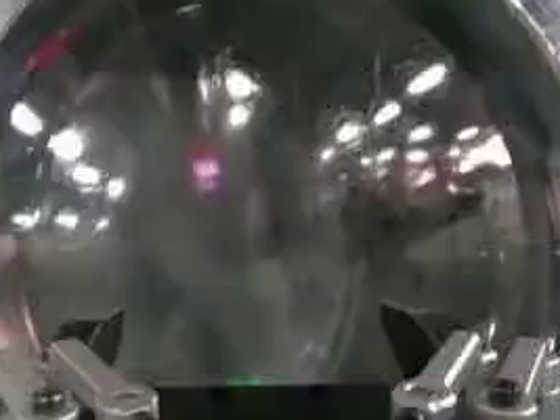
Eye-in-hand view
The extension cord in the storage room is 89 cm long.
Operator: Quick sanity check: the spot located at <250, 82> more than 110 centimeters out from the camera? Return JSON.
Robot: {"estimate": false}
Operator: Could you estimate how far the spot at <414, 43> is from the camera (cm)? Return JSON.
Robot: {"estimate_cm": 50.0}
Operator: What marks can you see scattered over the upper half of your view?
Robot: There are clusters of bright white spots that look like reflected lights, plus a small pink spot.
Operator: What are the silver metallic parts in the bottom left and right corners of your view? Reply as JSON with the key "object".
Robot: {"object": "gripper fingers"}
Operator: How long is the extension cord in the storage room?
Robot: The extension cord in the storage room is 89 cm long.
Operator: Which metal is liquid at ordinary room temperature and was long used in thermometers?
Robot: Mercury
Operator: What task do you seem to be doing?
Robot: You seem to be holding your gripper near a large curved surface, but the exact task isn't clear.
